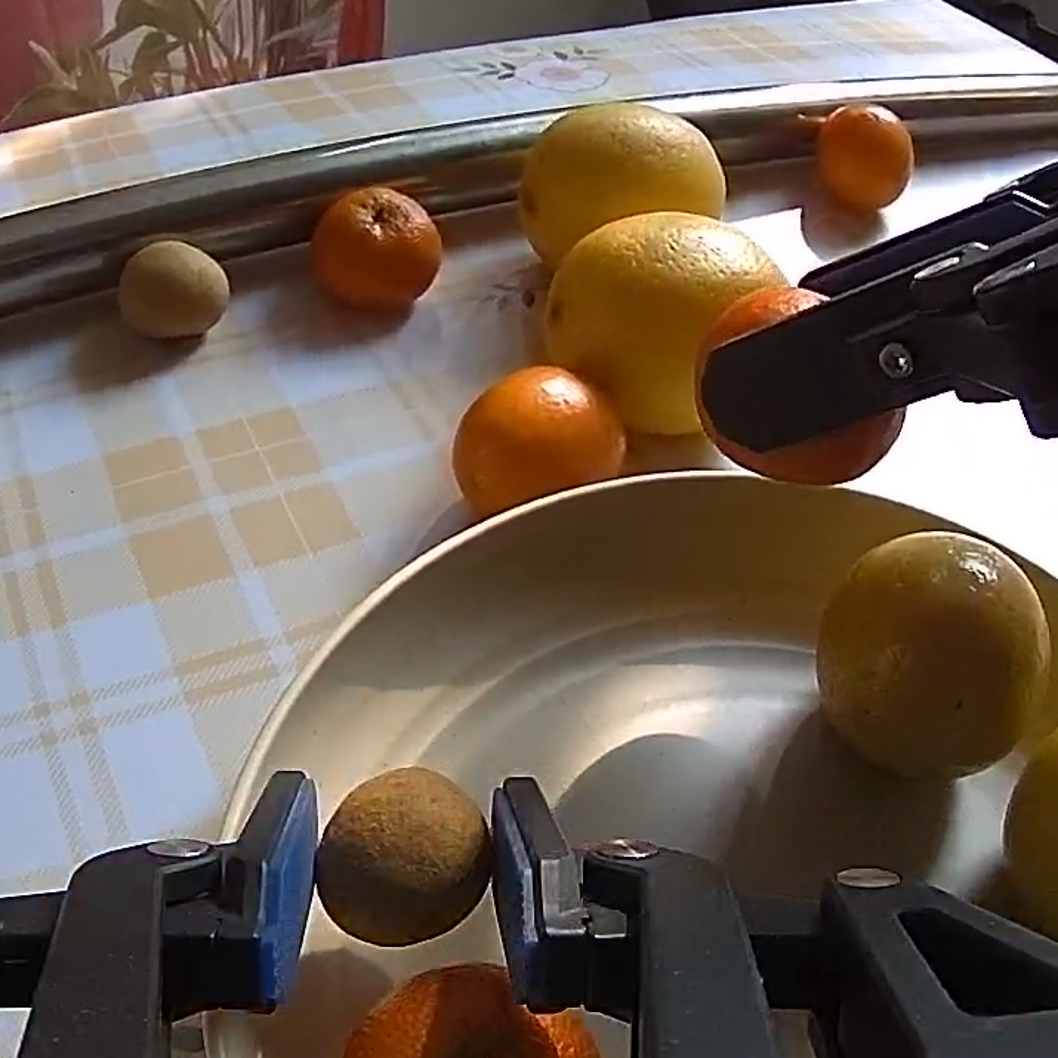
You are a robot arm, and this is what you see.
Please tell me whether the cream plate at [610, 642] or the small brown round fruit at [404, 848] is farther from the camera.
The cream plate

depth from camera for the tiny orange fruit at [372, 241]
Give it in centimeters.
About 28.8 cm

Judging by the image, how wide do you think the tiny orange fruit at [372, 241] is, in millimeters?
About 35 mm

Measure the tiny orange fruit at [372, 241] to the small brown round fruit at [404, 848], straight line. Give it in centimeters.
About 19.0 cm

